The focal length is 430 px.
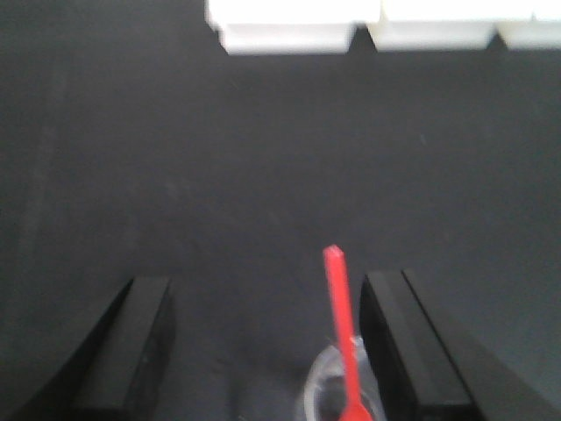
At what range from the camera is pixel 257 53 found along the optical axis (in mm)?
451

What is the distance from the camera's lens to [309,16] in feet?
1.34

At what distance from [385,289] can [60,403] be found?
69 mm

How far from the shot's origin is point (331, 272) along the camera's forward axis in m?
0.19

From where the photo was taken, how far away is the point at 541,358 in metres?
0.29

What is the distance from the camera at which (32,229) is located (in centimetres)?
31.9

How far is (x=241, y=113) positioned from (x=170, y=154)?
3.10 inches

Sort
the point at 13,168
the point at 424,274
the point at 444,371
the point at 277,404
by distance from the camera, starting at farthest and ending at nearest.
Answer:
the point at 13,168 → the point at 424,274 → the point at 277,404 → the point at 444,371

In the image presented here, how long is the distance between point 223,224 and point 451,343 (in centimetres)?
25.7

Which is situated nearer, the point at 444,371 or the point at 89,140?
the point at 444,371

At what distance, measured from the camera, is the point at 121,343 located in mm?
87

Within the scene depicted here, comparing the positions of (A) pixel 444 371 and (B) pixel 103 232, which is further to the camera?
(B) pixel 103 232

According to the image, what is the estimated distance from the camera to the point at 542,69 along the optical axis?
473 millimetres

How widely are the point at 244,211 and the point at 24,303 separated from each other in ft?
0.53

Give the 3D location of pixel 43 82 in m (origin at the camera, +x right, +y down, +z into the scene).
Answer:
(-0.211, -0.102, 0.405)

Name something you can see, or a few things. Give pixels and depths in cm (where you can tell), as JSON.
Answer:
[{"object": "small clear vessel", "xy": [327, 391]}, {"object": "black table", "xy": [219, 176], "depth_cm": 35.6}]

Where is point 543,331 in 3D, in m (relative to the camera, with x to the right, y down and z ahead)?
(0.188, 0.095, 0.302)

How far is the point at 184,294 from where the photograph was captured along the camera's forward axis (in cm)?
29.8
